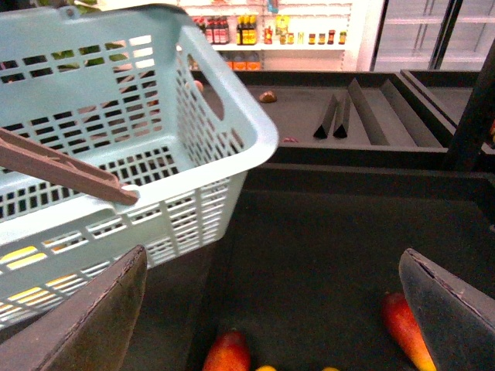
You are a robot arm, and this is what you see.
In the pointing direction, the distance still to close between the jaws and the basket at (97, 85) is 325 mm.
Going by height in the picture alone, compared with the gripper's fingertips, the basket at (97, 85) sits higher.
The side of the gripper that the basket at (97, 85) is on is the left.
